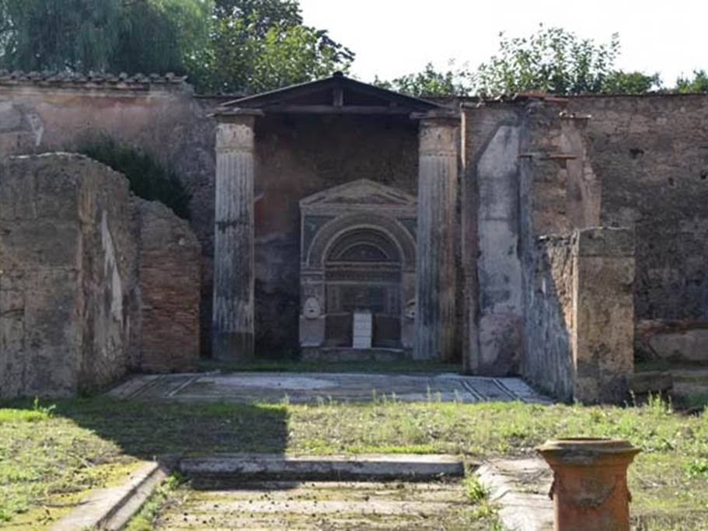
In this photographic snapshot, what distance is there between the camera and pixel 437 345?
673 inches

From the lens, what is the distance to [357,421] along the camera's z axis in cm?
873

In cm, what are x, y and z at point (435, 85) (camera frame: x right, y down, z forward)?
(196, -431, 3110)

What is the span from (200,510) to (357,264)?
48.0ft

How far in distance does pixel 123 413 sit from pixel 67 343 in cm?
118

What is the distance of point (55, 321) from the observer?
1006cm

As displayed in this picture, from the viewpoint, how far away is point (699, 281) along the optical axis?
21.9 m

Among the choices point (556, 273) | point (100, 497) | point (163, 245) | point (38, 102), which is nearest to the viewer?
point (100, 497)

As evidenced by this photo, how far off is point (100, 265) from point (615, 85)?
20957 mm

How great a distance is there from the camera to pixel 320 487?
259 inches

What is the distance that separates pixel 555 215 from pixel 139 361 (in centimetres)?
459

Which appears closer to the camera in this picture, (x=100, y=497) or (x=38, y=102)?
(x=100, y=497)

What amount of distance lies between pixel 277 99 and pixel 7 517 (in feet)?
43.7

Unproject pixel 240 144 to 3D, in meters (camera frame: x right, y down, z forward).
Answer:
(-1.58, -1.68, 18.03)

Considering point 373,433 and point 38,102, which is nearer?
point 373,433

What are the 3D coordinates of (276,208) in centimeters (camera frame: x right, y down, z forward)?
(-123, -90, 2055)

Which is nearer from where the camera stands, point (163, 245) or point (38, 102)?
point (163, 245)

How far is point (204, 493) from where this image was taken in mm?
6427

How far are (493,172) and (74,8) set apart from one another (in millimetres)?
13583

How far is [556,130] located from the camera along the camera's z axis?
1393cm

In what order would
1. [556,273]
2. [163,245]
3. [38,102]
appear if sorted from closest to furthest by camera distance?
[556,273]
[163,245]
[38,102]

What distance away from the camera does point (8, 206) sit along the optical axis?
10.2 m

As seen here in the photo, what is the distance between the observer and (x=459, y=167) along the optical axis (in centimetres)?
1866
